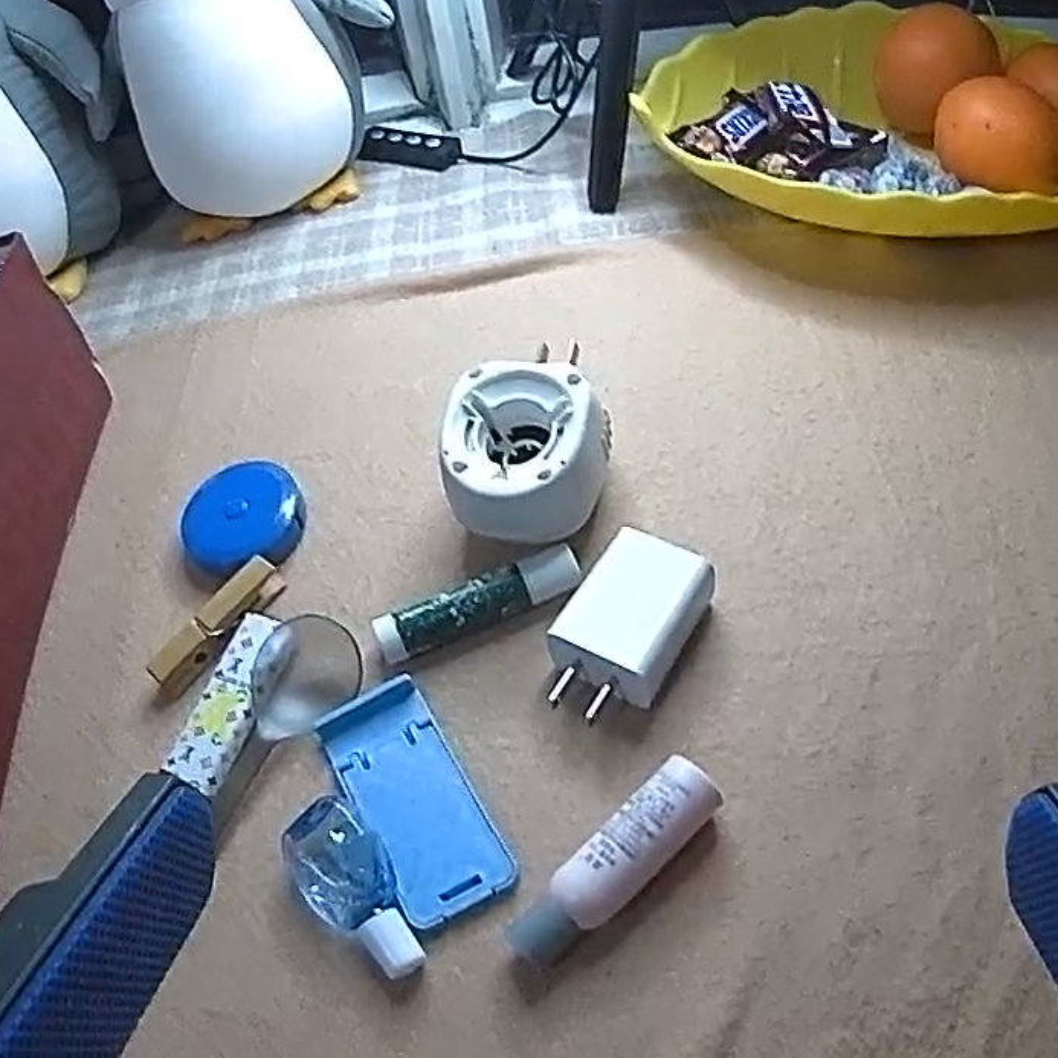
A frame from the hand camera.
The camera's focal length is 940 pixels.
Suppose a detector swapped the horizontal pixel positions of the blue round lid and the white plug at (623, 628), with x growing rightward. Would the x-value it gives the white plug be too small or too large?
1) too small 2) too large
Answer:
1
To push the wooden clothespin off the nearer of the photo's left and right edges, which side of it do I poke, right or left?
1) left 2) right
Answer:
2
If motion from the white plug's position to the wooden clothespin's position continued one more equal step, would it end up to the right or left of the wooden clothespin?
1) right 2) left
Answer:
2
